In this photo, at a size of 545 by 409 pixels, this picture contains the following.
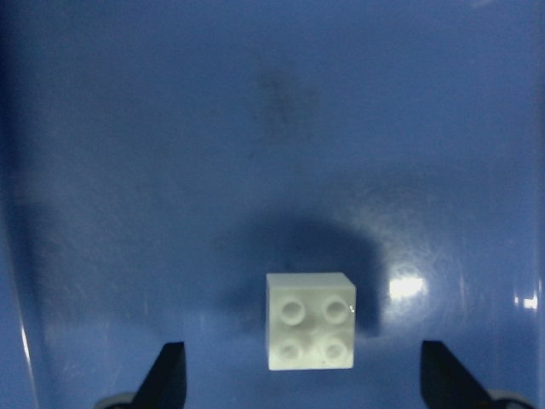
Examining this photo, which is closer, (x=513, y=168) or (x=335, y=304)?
(x=335, y=304)

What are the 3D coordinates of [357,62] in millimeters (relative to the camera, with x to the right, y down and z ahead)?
(37, -64, 179)

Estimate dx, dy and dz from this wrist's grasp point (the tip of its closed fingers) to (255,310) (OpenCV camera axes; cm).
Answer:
(-2.2, -0.7, 2.8)

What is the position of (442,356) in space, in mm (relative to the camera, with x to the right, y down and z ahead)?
(56, 51, 132)

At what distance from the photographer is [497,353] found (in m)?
0.20

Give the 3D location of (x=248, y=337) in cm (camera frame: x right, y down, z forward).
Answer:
(-1.4, 6.5, 19.1)

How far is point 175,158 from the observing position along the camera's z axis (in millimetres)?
178

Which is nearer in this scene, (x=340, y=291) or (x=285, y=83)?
(x=340, y=291)

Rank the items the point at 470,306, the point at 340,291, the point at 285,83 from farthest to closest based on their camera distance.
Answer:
the point at 470,306
the point at 285,83
the point at 340,291

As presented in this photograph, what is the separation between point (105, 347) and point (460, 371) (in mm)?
154

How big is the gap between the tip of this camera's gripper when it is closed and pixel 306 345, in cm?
0.6

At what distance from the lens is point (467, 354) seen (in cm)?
20.2

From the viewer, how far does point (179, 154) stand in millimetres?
178

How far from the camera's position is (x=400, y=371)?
200mm

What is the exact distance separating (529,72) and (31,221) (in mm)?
233

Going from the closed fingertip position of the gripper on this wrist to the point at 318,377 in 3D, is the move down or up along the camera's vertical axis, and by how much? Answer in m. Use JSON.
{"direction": "down", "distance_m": 0.028}

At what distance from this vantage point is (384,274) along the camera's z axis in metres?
0.19

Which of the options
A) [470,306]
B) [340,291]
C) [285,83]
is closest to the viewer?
[340,291]

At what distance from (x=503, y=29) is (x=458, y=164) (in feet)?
0.22

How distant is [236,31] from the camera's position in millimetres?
175

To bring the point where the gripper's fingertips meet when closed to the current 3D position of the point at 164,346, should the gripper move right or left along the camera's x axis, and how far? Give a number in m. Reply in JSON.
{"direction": "left", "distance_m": 0.051}

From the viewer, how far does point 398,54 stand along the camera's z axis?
180mm

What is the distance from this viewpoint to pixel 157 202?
0.18 meters

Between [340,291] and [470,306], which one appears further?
[470,306]

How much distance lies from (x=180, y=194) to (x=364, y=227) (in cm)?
8.7

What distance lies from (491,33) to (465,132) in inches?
1.85

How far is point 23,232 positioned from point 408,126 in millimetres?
175
